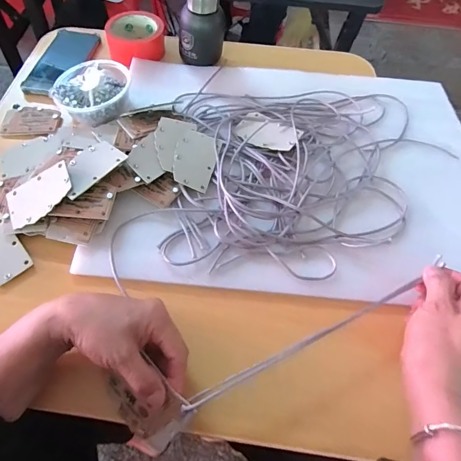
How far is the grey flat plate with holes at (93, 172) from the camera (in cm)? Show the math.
Edges: (67, 196), (123, 152)
Actual size ≈ 8.8 cm
Size in the image = √((123 − 67)² + (196 − 152)²) = 71 px
Focal length ≈ 360 px
Depth = focal length × actual size ÷ size in the image = 360 × 8.8 ÷ 71 = 44.6 cm
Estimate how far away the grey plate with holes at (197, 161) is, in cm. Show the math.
Edges: (203, 133), (184, 186)
Actual size ≈ 7.3 cm
Size in the image = √((203 − 184)² + (186 − 133)²) = 56 px
Depth = focal length × actual size ÷ size in the image = 360 × 7.3 ÷ 56 = 46.9 cm
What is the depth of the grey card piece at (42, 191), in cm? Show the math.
Edges: (9, 215), (70, 179)
Actual size ≈ 8.4 cm
Size in the image = √((70 − 9)² + (215 − 179)²) = 71 px
Depth = focal length × actual size ÷ size in the image = 360 × 8.4 ÷ 71 = 42.6 cm
